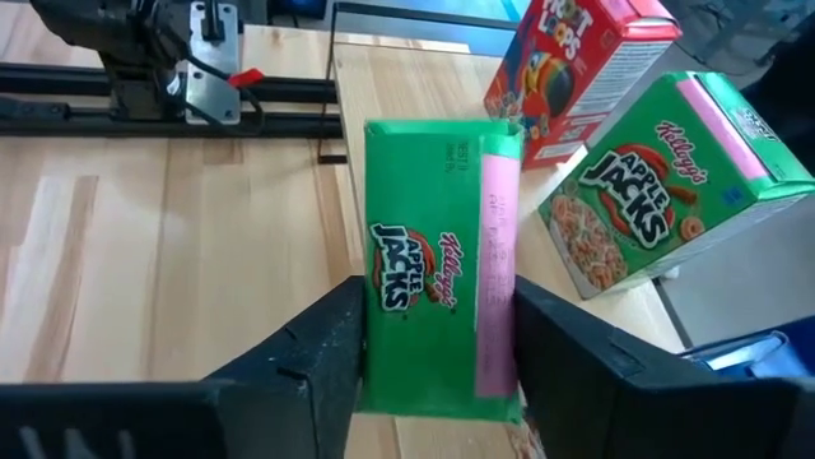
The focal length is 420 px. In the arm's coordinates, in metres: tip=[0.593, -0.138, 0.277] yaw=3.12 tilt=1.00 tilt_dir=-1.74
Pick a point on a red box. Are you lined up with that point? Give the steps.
Red box: pixel (587, 45)
Where the gripper would land if lowered vertically: (445, 295)
Gap right in the picture ≈ 0.093 m
Gap up in the picture ≈ 0.162 m
Picture right, in the arm's axes = (cos(yaw), sin(yaw)) = (cos(3.12), sin(3.12)) = (-1.000, 0.022)
Picture up, in the arm's axes = (-sin(yaw), cos(yaw)) = (-0.022, -1.000)
Move = gap right × picture right + gap up × picture up = 0.093 × (-1.000, 0.022) + 0.162 × (-0.022, -1.000) = (-0.097, -0.160) m
New position = tip + move = (0.593, -0.138) + (-0.097, -0.160) = (0.496, -0.298) m
Distance to move = √((-0.097)² + (-0.160)²) = 0.187 m
Lined up (within 0.02 m)? 0.187 ≥ 0.02, so no
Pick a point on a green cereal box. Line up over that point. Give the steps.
Green cereal box: pixel (689, 172)
Where the gripper would land if lowered vertically: (445, 295)
Gap right in the picture ≈ 0.124 m
Gap up in the picture ≈ 0.080 m
Picture right, in the arm's axes = (cos(yaw), sin(yaw)) = (cos(3.12), sin(3.12)) = (-1.000, 0.022)
Picture up, in the arm's axes = (-sin(yaw), cos(yaw)) = (-0.022, -1.000)
Move = gap right × picture right + gap up × picture up = 0.124 × (-1.000, 0.022) + 0.080 × (-0.022, -1.000) = (-0.126, -0.077) m
New position = tip + move = (0.593, -0.138) + (-0.126, -0.077) = (0.467, -0.215) m
Distance to move = √((-0.126)² + (-0.077)²) = 0.148 m
Already lined up (within 0.02 m)? 0.148 ≥ 0.02, so no
